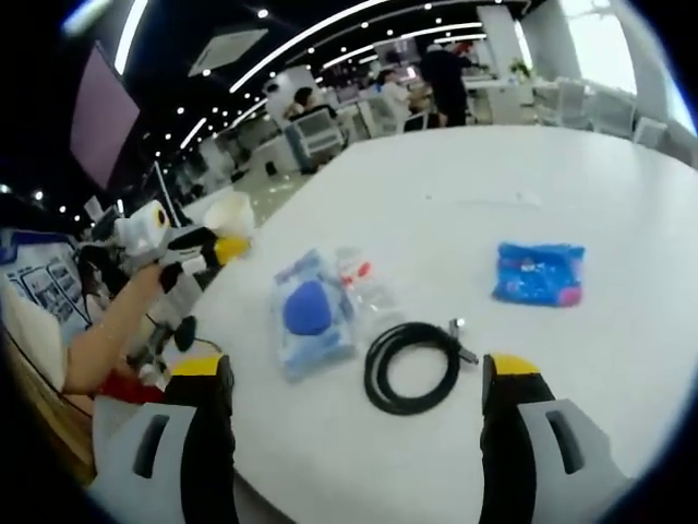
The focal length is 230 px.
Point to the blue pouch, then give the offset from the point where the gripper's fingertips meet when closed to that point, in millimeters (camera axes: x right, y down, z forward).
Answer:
(539, 273), offset (219, -35, 93)

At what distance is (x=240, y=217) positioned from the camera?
268 mm

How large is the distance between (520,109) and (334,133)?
2346mm

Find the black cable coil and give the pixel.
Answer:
(412, 366)

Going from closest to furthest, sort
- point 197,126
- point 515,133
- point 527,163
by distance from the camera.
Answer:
1. point 527,163
2. point 515,133
3. point 197,126

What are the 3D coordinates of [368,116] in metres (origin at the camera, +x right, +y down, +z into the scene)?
(0.209, -2.166, 3.098)

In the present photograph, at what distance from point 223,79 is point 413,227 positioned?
5.29m

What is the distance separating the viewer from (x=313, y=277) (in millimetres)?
395

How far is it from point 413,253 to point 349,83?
11.195 feet

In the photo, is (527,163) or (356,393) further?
(527,163)

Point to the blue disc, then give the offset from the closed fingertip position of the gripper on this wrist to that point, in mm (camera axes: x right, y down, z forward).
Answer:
(311, 311), offset (-76, 26, 209)

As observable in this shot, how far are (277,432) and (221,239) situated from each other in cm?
25.7

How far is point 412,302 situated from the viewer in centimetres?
29.5

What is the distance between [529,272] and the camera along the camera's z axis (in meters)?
0.23

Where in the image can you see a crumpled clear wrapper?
(370, 289)

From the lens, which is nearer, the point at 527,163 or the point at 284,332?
the point at 284,332

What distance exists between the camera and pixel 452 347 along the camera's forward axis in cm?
21.5

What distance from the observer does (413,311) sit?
0.937 ft

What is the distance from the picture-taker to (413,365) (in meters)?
0.23

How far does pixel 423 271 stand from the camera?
1.078 ft

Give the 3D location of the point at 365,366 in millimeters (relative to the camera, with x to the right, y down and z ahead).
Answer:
(13, 125, 245)
